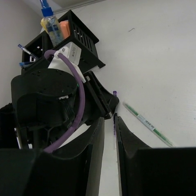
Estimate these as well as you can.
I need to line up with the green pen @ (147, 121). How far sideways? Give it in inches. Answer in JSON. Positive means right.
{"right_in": 3.0}

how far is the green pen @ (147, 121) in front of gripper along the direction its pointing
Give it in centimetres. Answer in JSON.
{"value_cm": 10.3}

